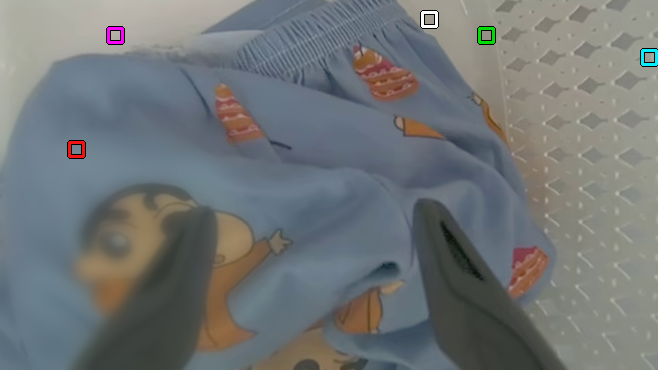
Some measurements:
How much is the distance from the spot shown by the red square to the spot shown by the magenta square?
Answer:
2.3 inches
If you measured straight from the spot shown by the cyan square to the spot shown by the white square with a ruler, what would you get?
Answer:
3.0 inches
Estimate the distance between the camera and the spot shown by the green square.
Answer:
7.0 inches
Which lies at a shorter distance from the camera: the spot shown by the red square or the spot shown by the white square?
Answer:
The spot shown by the red square
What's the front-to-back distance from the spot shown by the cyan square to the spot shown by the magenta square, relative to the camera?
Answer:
1.2 inches
